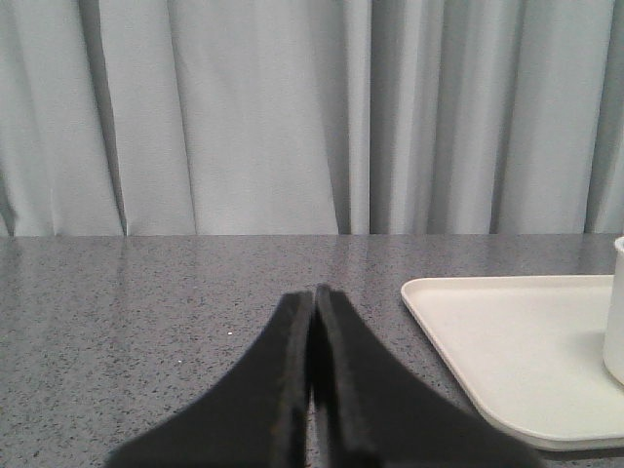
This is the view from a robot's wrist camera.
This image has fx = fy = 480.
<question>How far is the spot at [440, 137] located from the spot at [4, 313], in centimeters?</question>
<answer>Approximately 54.5 cm</answer>
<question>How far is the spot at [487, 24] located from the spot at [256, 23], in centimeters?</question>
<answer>Approximately 29.0 cm</answer>
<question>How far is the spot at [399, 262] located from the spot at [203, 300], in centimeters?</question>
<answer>Approximately 22.5 cm</answer>
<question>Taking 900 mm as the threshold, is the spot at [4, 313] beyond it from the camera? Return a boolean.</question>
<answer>False</answer>
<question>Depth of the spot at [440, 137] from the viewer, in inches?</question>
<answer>Approximately 26.4 in</answer>
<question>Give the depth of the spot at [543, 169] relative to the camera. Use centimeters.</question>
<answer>Approximately 67.3 cm</answer>
